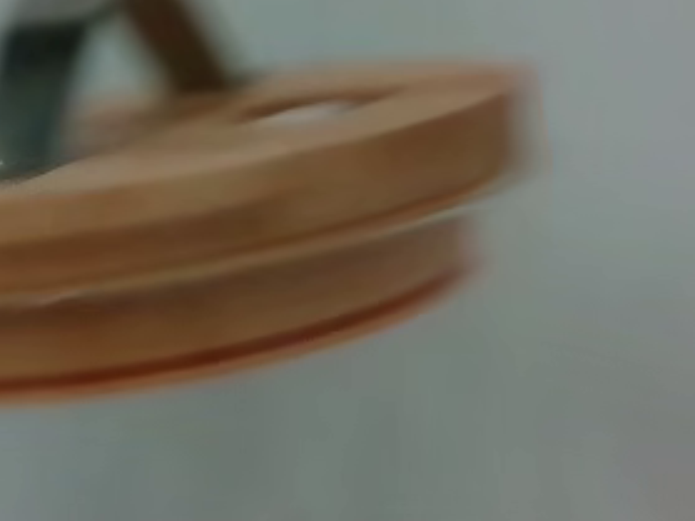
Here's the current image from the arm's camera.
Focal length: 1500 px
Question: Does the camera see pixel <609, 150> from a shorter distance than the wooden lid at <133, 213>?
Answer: no

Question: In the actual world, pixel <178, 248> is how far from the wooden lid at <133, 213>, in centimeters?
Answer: It comes to 1.0 cm.

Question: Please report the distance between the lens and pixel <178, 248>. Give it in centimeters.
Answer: Approximately 25.3 cm.

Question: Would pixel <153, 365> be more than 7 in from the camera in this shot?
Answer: yes

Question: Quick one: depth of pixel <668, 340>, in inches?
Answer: The depth is 16.6 in.

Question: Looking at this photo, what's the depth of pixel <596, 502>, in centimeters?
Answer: Somewhere near 44.9 cm.

